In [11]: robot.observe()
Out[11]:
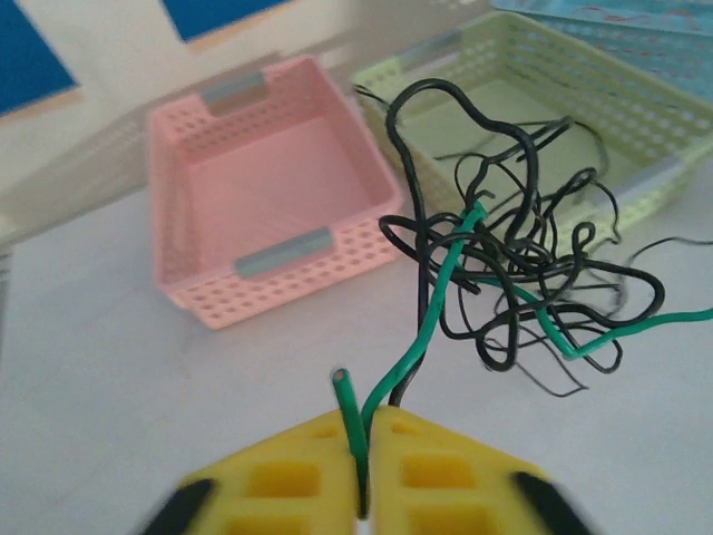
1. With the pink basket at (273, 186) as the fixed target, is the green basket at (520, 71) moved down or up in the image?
Down
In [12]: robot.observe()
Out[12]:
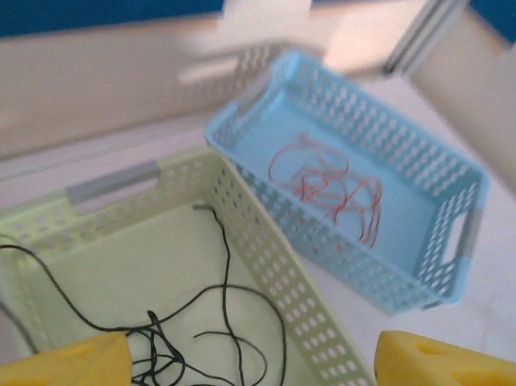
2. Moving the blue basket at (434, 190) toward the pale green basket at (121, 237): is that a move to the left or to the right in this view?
Left
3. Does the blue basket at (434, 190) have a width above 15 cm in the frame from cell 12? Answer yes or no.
Yes
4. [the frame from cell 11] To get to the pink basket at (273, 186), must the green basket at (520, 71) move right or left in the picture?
Left
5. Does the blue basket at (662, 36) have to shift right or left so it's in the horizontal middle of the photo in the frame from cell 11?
Left
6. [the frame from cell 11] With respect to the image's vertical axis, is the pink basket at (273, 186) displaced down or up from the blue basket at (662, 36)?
Down
